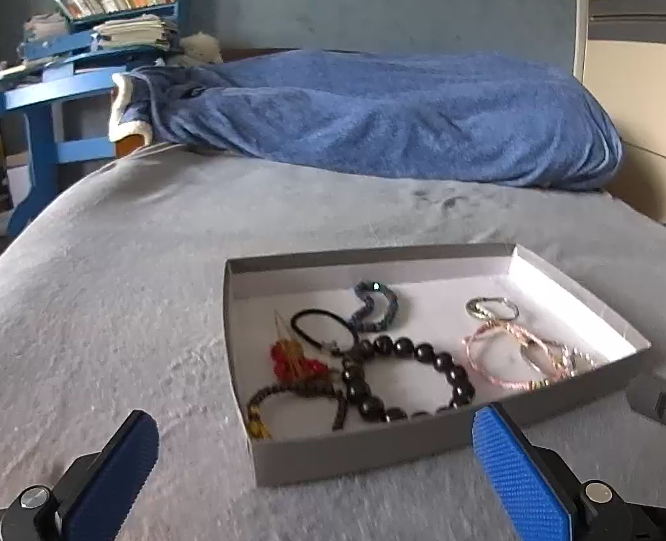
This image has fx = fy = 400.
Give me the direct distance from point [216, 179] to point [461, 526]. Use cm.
69.0 cm

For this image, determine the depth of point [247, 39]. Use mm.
1476 mm

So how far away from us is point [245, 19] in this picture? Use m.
1.434 m

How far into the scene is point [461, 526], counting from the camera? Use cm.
14.9 cm

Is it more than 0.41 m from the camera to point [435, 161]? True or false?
true

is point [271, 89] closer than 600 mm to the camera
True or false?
false

